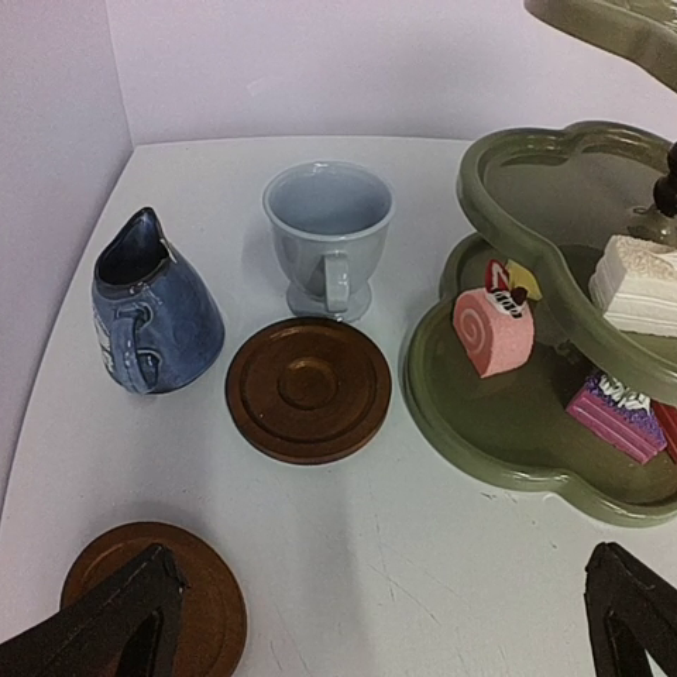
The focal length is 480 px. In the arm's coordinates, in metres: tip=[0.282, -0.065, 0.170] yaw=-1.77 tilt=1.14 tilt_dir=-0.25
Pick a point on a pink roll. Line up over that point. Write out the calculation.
Pink roll: pixel (494, 333)
Spot straight below the gripper: (350, 631)
Offset right in the image ≈ 0.084 m
Offset up in the image ≈ 0.178 m
Image right, in the arm's axes = (cos(yaw), sin(yaw)) = (cos(-1.77), sin(-1.77)) = (-0.198, -0.980)
Image up, in the arm's axes = (-sin(yaw), cos(yaw)) = (0.980, -0.198)
Move = offset right × image right + offset up × image up = 0.084 × (-0.198, -0.980) + 0.178 × (0.980, -0.198) = (0.158, -0.118) m
Goal = tip + move = (0.282, -0.065) + (0.158, -0.118) = (0.440, -0.183) m
Distance to move = √(0.158² + (-0.118)²) = 0.197 m
Lined up before the move (within 0.02 m)? 0.197 ≥ 0.02, so no
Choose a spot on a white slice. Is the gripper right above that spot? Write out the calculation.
White slice: pixel (657, 287)
Spot straight below the gripper: (350, 631)
Offset right in the image ≈ 0.116 m
Offset up in the image ≈ 0.111 m
Image right, in the arm's axes = (cos(yaw), sin(yaw)) = (cos(-1.77), sin(-1.77)) = (-0.198, -0.980)
Image up, in the arm's axes = (-sin(yaw), cos(yaw)) = (0.980, -0.198)
Move = offset right × image right + offset up × image up = 0.116 × (-0.198, -0.980) + 0.111 × (0.980, -0.198) = (0.086, -0.136) m
Goal = tip + move = (0.282, -0.065) + (0.086, -0.136) = (0.368, -0.201) m
Distance to move = √(0.086² + (-0.136)²) = 0.161 m
Lined up (within 0.02 m)? 0.161 ≥ 0.02, so no
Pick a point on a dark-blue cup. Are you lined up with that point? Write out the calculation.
Dark-blue cup: pixel (154, 303)
Spot straight below the gripper: (350, 631)
Offset right in the image ≈ -0.128 m
Offset up in the image ≈ 0.159 m
Image right, in the arm's axes = (cos(yaw), sin(yaw)) = (cos(-1.77), sin(-1.77)) = (-0.198, -0.980)
Image up, in the arm's axes = (-sin(yaw), cos(yaw)) = (0.980, -0.198)
Move = offset right × image right + offset up × image up = -0.128 × (-0.198, -0.980) + 0.159 × (0.980, -0.198) = (0.181, 0.094) m
Goal = tip + move = (0.282, -0.065) + (0.181, 0.094) = (0.463, 0.029) m
Distance to move = √(0.181² + 0.094²) = 0.204 m
Lined up (within 0.02 m)? 0.204 ≥ 0.02, so no
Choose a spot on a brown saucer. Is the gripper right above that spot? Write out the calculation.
Brown saucer: pixel (308, 388)
Spot straight below the gripper: (350, 631)
Offset right in the image ≈ -0.034 m
Offset up in the image ≈ 0.150 m
Image right, in the arm's axes = (cos(yaw), sin(yaw)) = (cos(-1.77), sin(-1.77)) = (-0.198, -0.980)
Image up, in the arm's axes = (-sin(yaw), cos(yaw)) = (0.980, -0.198)
Move = offset right × image right + offset up × image up = -0.034 × (-0.198, -0.980) + 0.150 × (0.980, -0.198) = (0.154, 0.004) m
Goal = tip + move = (0.282, -0.065) + (0.154, 0.004) = (0.436, -0.061) m
Distance to move = √(0.154² + 0.004²) = 0.154 m
Lined up (within 0.02 m)? 0.154 ≥ 0.02, so no
